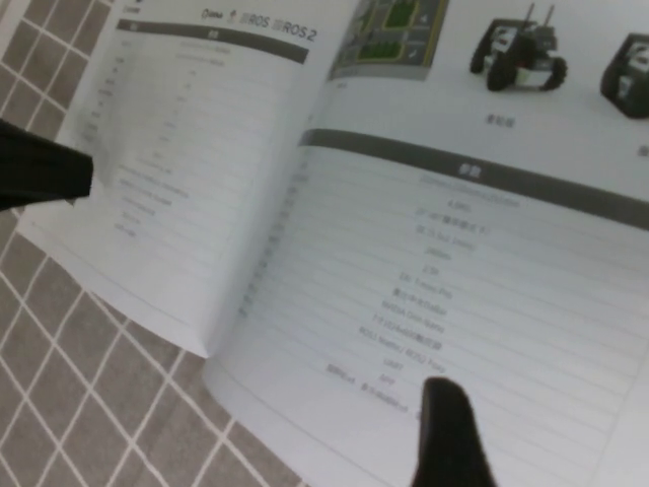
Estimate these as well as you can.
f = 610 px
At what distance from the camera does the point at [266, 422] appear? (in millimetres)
253 mm.

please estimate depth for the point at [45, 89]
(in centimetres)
45.2 cm.

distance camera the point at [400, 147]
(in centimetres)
23.3 cm.

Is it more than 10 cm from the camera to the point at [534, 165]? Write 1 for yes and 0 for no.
1

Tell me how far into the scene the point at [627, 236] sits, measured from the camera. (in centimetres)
18.5 cm.

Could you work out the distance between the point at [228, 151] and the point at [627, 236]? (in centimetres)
19.4 cm.

